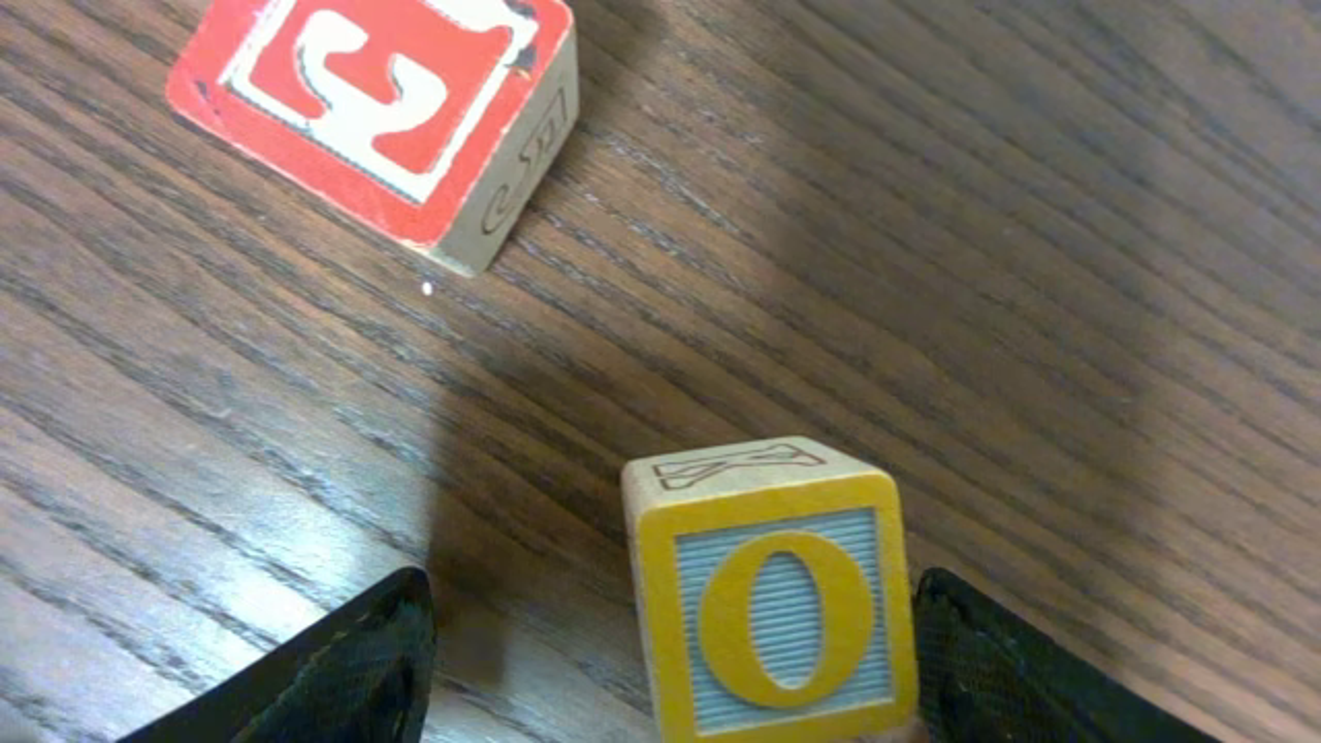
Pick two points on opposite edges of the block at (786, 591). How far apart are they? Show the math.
True size ≈ 2.9 cm
Opposite edges: (639, 606), (906, 579)
Size in pixels = √((906 - 639)² + (606 - 579)²) = 268 px
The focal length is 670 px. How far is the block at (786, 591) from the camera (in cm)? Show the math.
Depth = focal length · true size / size in pixels = 670 · 2.9 / 268 = 7.2 cm
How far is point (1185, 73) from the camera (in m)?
0.109
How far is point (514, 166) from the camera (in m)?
0.079
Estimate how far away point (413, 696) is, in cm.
9.4
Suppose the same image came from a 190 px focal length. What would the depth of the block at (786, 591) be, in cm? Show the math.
Depth = focal length · true size / size in pixels = 190 · 2.9 / 268 = 2.1 cm
